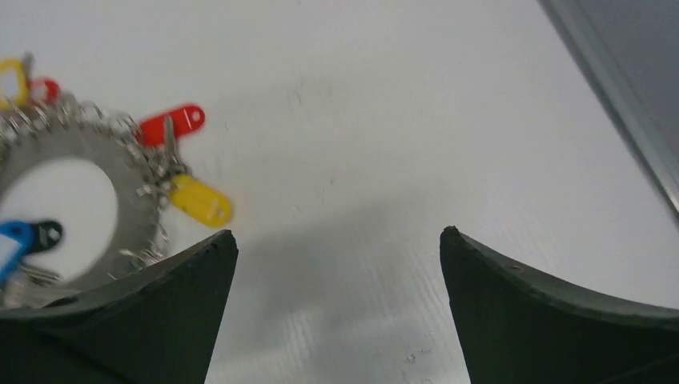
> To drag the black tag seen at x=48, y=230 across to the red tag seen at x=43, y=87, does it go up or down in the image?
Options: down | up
up
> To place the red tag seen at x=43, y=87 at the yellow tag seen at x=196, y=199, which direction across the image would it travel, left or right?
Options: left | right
right
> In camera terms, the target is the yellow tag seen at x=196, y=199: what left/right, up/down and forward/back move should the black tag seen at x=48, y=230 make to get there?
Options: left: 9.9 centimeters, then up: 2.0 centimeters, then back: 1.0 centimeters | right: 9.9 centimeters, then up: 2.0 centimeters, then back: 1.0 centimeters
right: 9.9 centimeters, then up: 2.0 centimeters, then back: 1.0 centimeters
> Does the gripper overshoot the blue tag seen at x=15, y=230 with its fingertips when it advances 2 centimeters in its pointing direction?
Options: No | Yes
No
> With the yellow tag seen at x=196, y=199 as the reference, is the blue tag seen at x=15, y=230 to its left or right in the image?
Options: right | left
left
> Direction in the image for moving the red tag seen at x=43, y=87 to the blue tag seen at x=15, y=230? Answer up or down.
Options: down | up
down
